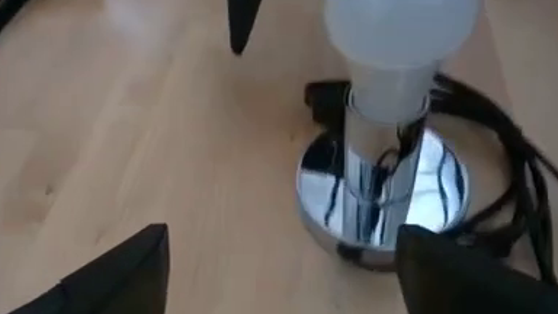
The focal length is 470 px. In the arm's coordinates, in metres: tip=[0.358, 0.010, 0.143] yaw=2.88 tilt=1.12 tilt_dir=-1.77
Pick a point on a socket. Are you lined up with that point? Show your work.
Socket: at (379, 194)
Spot straight below the gripper: below the picture
Error right in the picture: about 0.054 m
Error up in the picture: about 0.111 m
Picture right, in the arm's axes = (cos(yaw), sin(yaw)) = (cos(2.88), sin(2.88)) = (-0.966, 0.259)
Picture up, in the arm's axes = (-sin(yaw), cos(yaw)) = (-0.259, -0.966)
Move = error right * picture right + error up * picture up = 0.054 * (-0.966, 0.259) + 0.111 * (-0.259, -0.966) = (-0.081, -0.093) m
Goal = tip + move = (0.358, 0.010) + (-0.081, -0.093) = (0.277, -0.083) m
Length of the move = sqrt((-0.081)^2 + (-0.093)^2) = 0.123 m
Lined up (within 0.02 m)? 0.123 >= 0.02, so no
